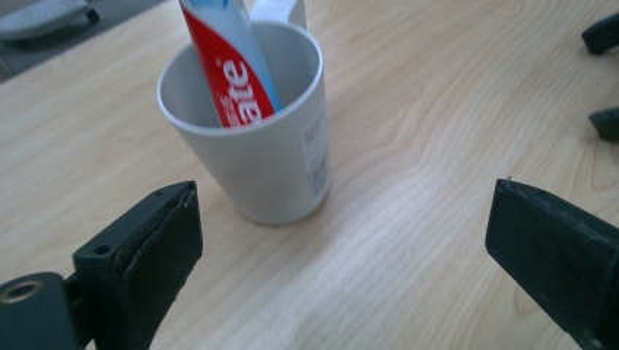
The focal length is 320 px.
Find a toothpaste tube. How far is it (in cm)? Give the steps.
Pixel: (244, 92)
Opposite edges: (203, 67), (258, 48)
Apparent span = √((258 − 203)² + (67 − 48)²) = 58 px
Physical span ≈ 2.4 cm
Depth = focal length × physical span / apparent span = 320 × 2.4 / 58 = 13.2 cm
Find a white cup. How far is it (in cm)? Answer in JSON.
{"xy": [264, 159], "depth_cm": 14.4}
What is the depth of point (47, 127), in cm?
28.6
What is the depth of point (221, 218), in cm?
21.5
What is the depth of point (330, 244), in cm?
19.6
